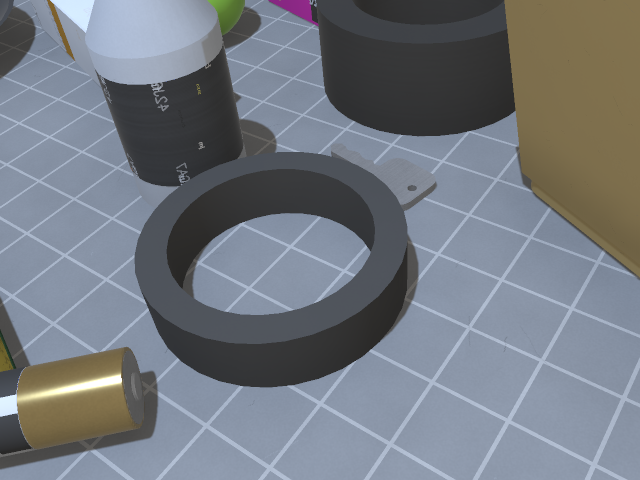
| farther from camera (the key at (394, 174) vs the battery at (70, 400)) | the key |
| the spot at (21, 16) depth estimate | 46 centimeters |
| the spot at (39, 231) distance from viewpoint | 29 centimeters |
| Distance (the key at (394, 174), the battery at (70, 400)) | 16 centimeters |
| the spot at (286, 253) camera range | 27 centimeters |
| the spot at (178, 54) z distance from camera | 24 centimeters |
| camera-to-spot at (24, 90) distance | 38 centimeters |
